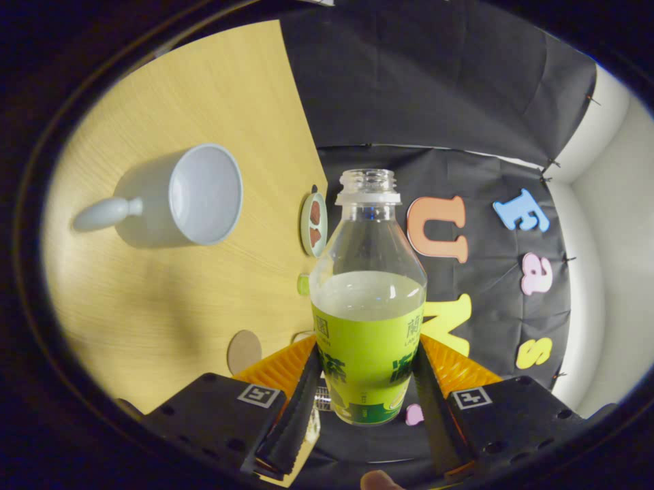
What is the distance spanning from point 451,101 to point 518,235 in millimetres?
808

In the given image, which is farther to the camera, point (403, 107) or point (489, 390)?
point (403, 107)

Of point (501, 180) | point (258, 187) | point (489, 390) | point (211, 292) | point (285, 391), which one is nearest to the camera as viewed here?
point (489, 390)

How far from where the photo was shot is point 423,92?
643 millimetres

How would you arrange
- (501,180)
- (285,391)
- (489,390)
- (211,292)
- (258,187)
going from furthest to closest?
(501,180) > (258,187) > (211,292) > (285,391) > (489,390)

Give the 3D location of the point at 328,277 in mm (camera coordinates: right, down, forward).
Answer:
(1, 17, 98)

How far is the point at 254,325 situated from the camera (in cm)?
36.2

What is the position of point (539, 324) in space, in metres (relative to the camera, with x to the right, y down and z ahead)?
(0.987, 0.452, 0.592)

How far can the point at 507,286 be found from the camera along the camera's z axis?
69.9 cm

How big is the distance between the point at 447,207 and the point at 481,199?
0.21 metres

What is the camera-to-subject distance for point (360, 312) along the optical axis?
87mm

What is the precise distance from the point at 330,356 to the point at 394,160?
1.03 meters

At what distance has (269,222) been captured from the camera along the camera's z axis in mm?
437

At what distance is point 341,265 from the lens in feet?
0.32

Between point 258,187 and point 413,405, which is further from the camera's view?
point 413,405

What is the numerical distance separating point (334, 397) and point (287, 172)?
19.90 inches

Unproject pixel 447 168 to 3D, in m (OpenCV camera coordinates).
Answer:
(0.570, -0.442, 0.893)

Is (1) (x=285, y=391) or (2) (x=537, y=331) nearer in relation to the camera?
(1) (x=285, y=391)

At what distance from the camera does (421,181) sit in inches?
34.81

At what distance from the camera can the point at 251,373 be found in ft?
0.28

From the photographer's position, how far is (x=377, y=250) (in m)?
0.09

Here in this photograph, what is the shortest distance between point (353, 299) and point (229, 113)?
0.954 feet

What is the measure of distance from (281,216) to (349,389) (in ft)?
1.48
